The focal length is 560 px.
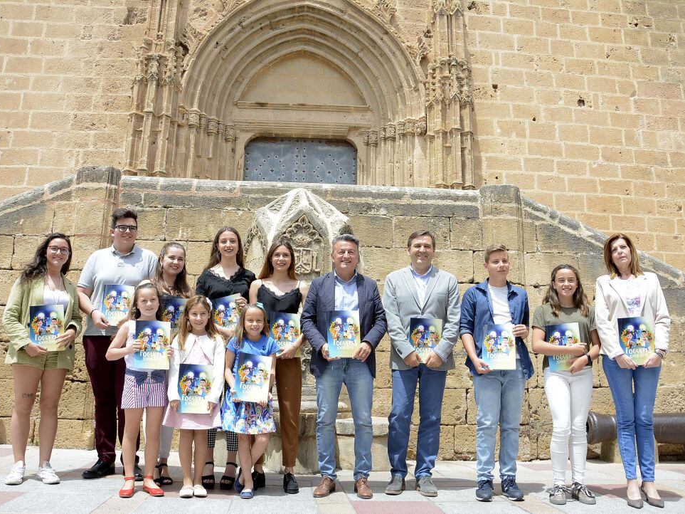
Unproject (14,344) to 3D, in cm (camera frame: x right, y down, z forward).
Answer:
(-233, 62, 400)

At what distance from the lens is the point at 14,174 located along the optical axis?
10.2 m

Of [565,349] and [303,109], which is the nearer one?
[565,349]

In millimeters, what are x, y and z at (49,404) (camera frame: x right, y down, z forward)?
(-2148, 1082, 4119)

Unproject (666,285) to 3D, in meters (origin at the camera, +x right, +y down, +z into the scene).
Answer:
(3.75, 0.32, 6.47)

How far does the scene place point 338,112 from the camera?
11790mm

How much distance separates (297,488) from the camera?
3812mm

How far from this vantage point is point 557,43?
11574mm

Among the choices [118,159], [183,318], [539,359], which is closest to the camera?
[183,318]

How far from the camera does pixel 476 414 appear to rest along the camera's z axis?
6.14 metres

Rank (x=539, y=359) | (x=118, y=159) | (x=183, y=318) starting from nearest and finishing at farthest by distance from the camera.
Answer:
(x=183, y=318) → (x=539, y=359) → (x=118, y=159)

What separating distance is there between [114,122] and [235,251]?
7501 mm

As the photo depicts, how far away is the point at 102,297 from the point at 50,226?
249cm

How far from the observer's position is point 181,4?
36.5ft

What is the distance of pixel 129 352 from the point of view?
3.75 m

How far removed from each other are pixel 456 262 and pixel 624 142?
22.8 feet

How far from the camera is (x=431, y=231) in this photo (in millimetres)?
6503

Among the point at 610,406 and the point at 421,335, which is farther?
the point at 610,406

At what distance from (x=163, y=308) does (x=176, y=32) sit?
8.46 m

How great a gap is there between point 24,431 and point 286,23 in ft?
32.3

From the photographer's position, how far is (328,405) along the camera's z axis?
3.97 metres

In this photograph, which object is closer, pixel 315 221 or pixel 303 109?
pixel 315 221

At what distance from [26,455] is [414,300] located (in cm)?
376
